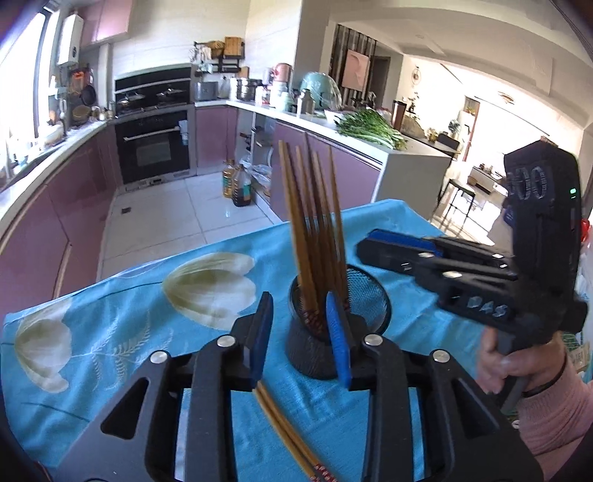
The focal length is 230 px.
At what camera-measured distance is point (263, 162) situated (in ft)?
5.47

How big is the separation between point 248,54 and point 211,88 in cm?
68.1

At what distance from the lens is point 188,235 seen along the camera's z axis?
4.751 feet

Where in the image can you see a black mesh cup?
(365, 308)

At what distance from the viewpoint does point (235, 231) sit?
1.56m

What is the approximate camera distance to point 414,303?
12.14 inches

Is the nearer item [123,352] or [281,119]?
[123,352]

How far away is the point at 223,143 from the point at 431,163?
1.96 meters

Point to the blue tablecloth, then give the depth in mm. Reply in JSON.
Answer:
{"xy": [122, 334], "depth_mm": 198}

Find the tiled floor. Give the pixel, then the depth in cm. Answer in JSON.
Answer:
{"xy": [167, 215], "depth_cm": 158.8}

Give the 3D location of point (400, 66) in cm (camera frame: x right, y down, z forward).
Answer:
(193.7, -331.9, 309.9)

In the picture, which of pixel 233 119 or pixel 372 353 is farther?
pixel 233 119

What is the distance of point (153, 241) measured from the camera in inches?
52.99

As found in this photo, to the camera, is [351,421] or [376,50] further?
[376,50]

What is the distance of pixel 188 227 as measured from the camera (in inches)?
59.52

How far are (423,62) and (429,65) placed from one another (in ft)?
0.70

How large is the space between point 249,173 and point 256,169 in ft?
0.20

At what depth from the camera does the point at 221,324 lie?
25.1 cm

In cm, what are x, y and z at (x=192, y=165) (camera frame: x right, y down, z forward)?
(-108.0, -76.0, 206.0)

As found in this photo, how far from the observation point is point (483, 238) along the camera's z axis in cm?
252.0
